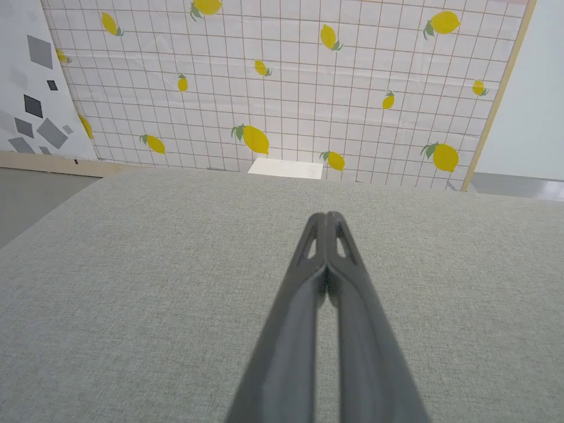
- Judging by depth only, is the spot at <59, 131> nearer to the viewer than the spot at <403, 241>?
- no
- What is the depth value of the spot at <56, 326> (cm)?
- roughly 22.2 centimeters
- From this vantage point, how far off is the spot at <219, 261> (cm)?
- roughly 26.4 centimeters
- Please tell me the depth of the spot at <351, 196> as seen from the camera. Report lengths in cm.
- roughly 35.7 centimeters
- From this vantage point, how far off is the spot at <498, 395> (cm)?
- roughly 16.1 centimeters
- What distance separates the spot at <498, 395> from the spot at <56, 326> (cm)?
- roughly 30.3 centimeters
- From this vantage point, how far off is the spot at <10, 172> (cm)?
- roughly 116.6 centimeters
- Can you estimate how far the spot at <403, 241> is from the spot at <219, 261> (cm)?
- roughly 17.7 centimeters
